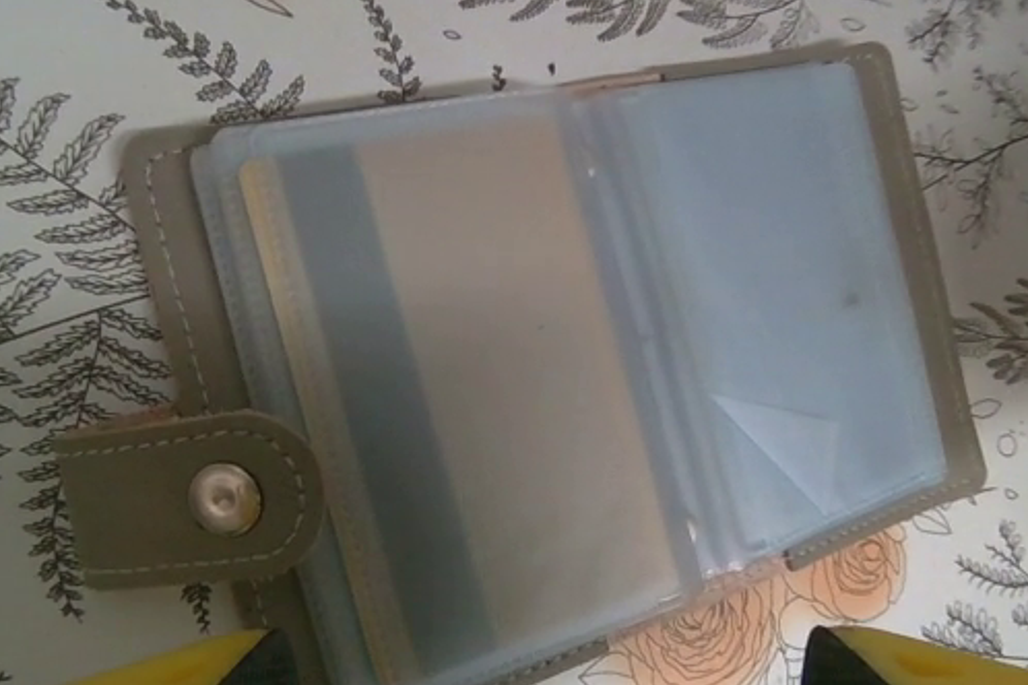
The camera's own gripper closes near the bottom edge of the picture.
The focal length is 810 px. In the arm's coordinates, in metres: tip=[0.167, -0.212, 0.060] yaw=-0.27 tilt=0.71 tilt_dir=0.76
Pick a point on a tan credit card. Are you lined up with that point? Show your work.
Tan credit card: pixel (508, 393)
Where the gripper would land if it went straight down: (455, 622)
Gap right in the image ≈ 0.010 m
Gap up in the image ≈ 0.037 m
Image right, in the arm's axes = (cos(yaw), sin(yaw)) = (cos(-0.27), sin(-0.27)) = (0.964, -0.267)
Image up, in the arm's axes = (-sin(yaw), cos(yaw)) = (0.267, 0.964)
Move = gap right × image right + gap up × image up = 0.010 × (0.964, -0.267) + 0.037 × (0.267, 0.964) = (0.020, 0.033) m
Target = tip + move = (0.167, -0.212) + (0.020, 0.033) = (0.187, -0.179) m
Distance to move = √(0.020² + 0.033²) = 0.039 m
Lined up (within 0.02 m)? 0.039 ≥ 0.02, so no
